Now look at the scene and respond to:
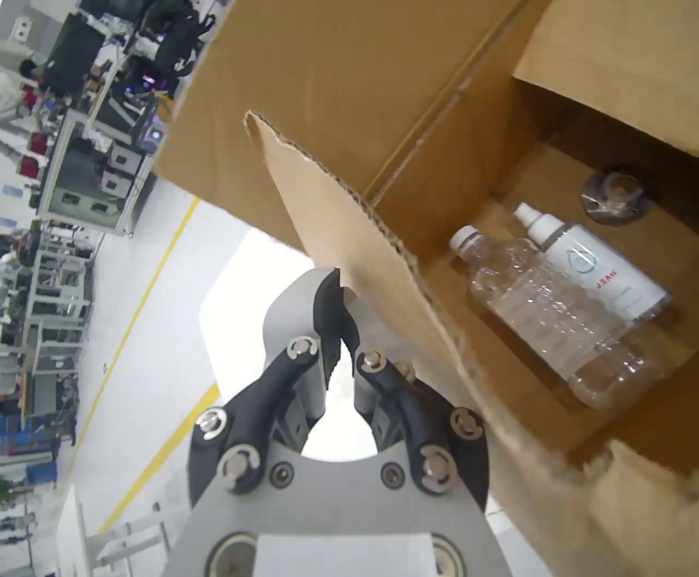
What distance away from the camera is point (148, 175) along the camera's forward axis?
2.923 metres

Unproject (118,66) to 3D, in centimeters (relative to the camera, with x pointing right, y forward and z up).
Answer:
(-190.1, 200.0, 191.5)

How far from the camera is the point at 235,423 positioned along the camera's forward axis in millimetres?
69

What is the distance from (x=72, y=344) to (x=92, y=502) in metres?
2.227

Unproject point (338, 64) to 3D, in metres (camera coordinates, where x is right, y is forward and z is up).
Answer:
(-0.002, 0.140, 0.126)

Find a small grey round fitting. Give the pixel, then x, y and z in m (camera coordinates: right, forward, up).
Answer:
(610, 193), at (0.243, 0.217, 0.088)

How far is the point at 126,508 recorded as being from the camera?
2.188 meters

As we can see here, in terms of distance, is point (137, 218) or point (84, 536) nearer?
point (84, 536)

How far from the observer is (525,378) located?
0.244 m

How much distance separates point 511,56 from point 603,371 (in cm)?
23.5

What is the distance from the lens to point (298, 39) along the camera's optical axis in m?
0.128

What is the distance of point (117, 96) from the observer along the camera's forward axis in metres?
2.156

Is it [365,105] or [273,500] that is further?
[365,105]

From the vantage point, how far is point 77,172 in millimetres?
2562

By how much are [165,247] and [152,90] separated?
132.3cm

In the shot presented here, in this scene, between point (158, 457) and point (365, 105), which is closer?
point (365, 105)

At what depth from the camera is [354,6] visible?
12.6cm

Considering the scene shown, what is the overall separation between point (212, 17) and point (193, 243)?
2.667 metres
